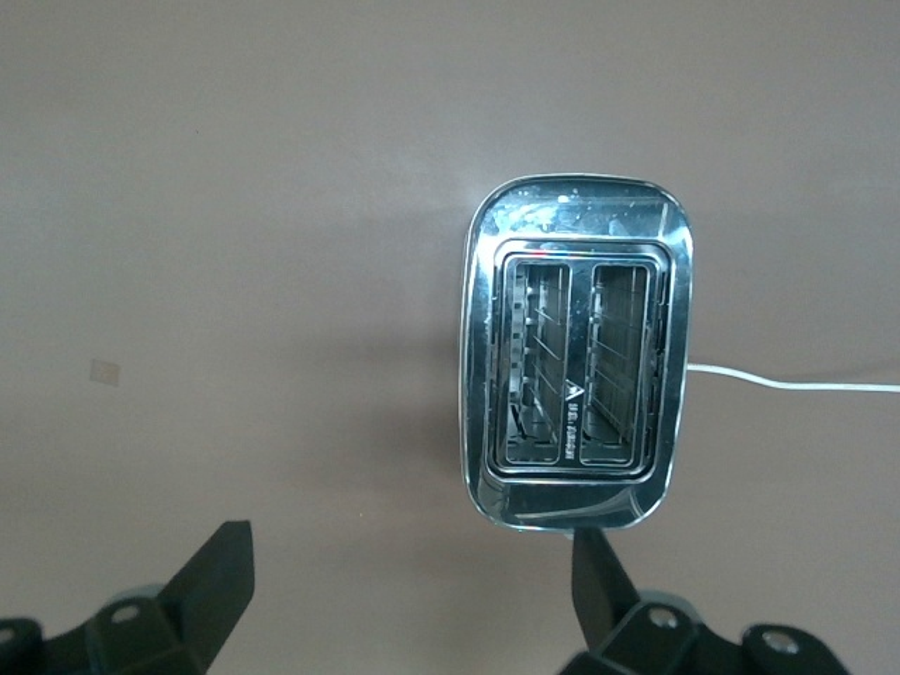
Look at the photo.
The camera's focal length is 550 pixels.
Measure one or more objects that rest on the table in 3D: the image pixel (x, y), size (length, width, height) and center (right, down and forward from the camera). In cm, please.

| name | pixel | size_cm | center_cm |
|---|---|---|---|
| silver metal toaster | [578, 287] | [24.2, 15.1, 18.4] | [8.5, 0.3, 45.7] |

